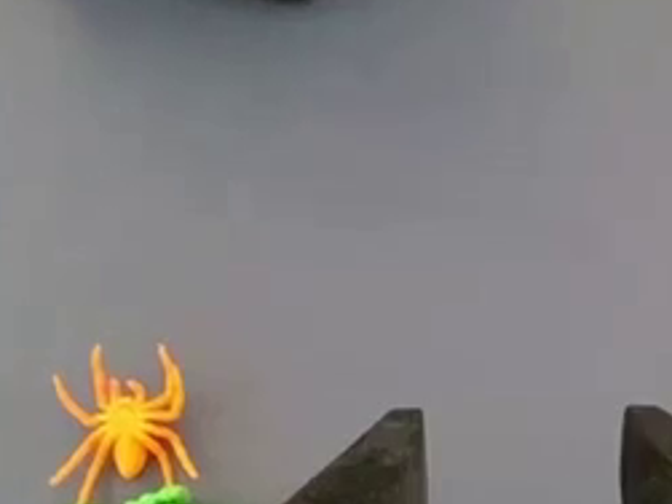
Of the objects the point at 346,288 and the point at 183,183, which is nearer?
the point at 346,288

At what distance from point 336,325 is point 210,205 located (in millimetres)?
45

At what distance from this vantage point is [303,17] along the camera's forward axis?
0.237 meters

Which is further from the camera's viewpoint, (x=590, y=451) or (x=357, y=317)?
(x=357, y=317)

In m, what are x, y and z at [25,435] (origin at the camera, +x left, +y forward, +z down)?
(0.064, 0.188, 0.039)

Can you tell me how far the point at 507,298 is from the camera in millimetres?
186

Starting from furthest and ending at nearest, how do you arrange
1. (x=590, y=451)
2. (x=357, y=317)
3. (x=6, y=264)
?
(x=6, y=264), (x=357, y=317), (x=590, y=451)

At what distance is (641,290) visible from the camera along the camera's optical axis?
0.182m

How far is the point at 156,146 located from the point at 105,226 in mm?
24

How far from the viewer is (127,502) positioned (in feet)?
0.575

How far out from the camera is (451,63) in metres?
0.221

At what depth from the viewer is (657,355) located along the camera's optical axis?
174 millimetres

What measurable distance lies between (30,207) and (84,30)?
0.184 feet

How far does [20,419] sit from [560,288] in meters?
0.119

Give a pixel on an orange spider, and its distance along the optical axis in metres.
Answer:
(129, 416), 0.179 metres

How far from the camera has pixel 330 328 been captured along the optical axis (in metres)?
0.189

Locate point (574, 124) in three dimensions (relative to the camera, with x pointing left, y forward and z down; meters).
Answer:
(-0.058, 0.206, -0.031)

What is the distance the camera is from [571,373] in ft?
0.575
